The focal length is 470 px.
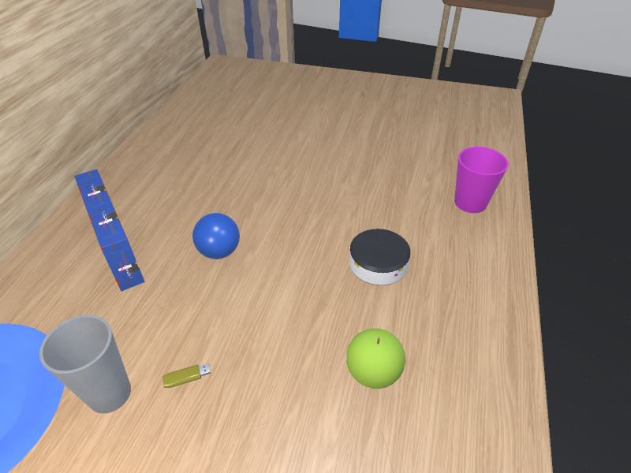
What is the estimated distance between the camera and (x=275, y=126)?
94.7 centimetres

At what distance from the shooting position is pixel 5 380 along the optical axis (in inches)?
21.49

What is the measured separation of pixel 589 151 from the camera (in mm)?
1946

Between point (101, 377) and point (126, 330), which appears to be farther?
point (126, 330)

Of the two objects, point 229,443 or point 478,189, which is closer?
point 229,443

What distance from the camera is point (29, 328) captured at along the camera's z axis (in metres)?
0.582

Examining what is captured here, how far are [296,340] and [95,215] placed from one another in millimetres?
317

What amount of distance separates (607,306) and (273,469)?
1.279 metres

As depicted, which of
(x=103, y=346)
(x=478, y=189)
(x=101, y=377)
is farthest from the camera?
(x=478, y=189)

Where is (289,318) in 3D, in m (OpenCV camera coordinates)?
(-0.034, 0.107, 0.611)

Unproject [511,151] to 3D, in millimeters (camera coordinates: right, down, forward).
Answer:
(369, -160, 879)

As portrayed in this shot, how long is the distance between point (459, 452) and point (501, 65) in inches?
98.00

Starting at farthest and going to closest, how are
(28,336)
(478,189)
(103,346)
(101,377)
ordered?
(478,189) > (28,336) > (103,346) > (101,377)

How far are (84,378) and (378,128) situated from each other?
0.696 m

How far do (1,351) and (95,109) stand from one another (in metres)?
0.476

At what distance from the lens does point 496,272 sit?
0.666 metres

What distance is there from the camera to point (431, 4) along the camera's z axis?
2.577 meters

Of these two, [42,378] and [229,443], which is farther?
[42,378]

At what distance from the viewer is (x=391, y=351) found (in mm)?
509

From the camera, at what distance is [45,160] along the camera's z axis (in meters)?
0.767

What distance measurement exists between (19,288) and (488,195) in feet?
2.295

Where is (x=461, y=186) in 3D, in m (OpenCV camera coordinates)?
(0.229, -0.078, 0.730)

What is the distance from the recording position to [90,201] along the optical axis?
25.49 inches
